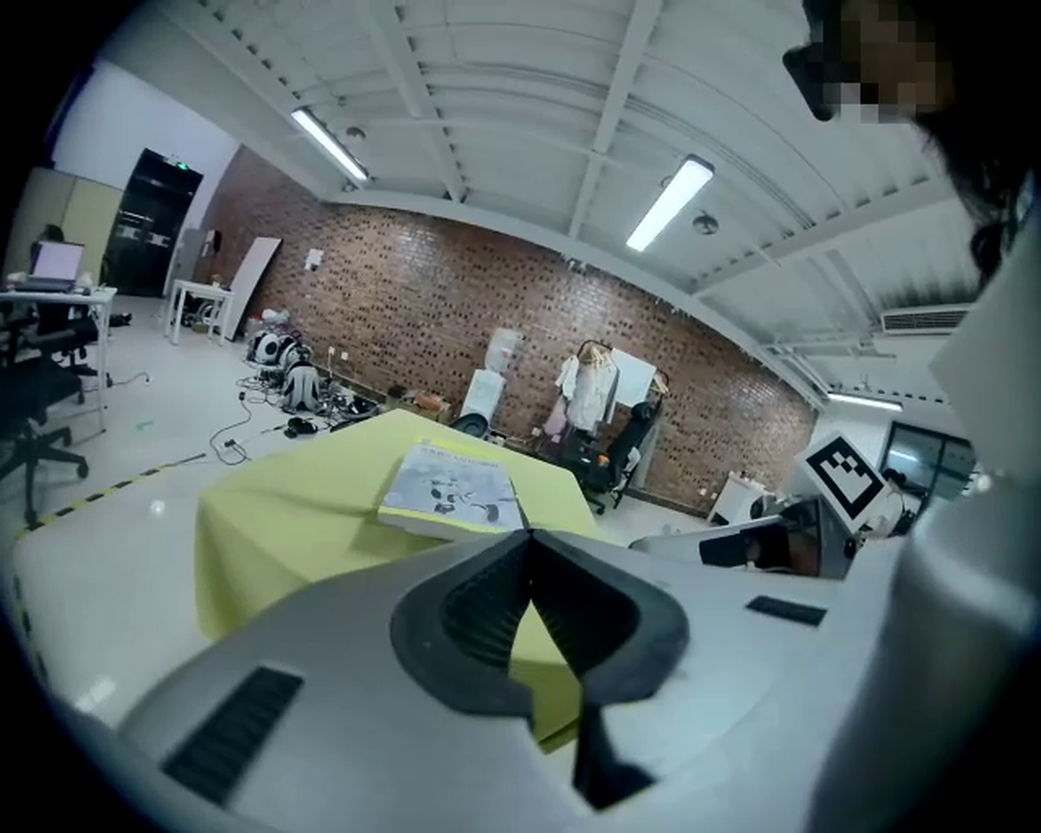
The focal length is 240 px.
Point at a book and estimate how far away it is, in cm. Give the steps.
Pixel: (452, 490)
Opposite edges: (394, 480), (526, 518)
Span in the image = √((526 - 394)² + (518 - 480)²) = 137 px
Real span ≈ 20.7 cm
Depth = focal length × real span / span in the image = 240 × 20.7 / 137 = 36.3 cm
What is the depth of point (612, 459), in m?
2.075
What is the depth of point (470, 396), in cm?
249.8
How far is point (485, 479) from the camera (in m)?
0.435
